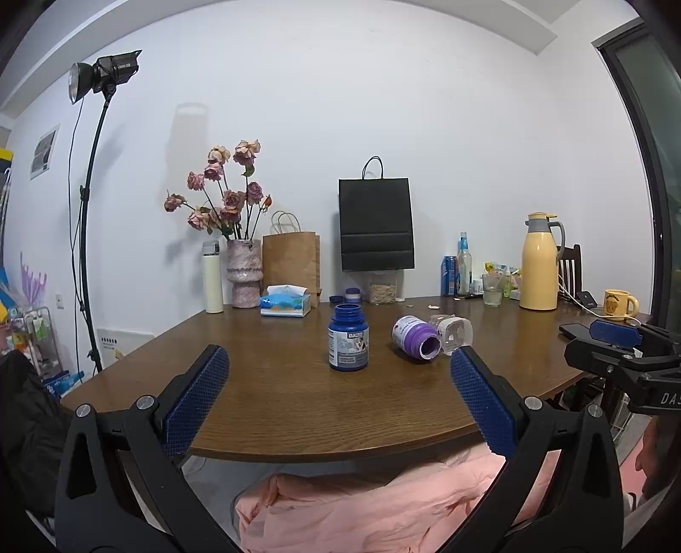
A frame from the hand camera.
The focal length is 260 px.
Query: Suppose a radar at the camera lens pinged once. Would the echo off the flower vase arrive after the echo off the purple bottle seen at <419, 340>? Return JSON.
Result: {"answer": "yes"}
Query: In standard pixel coordinates, does the flower vase have a smaller x-coordinate than the blue bottle seen at <348, 329>? Return JSON.
Result: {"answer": "yes"}
Query: If the image were displayed upside down on a monitor, which of the flower vase or the purple bottle seen at <419, 340> would a viewer see further up the screen? Return JSON.
Result: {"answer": "the purple bottle"}
Query: Someone faces the lens and wants the blue bottle seen at <348, 329>. Starting from the flower vase, which way should they reach, their left or right? Return JSON.
Result: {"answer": "left"}
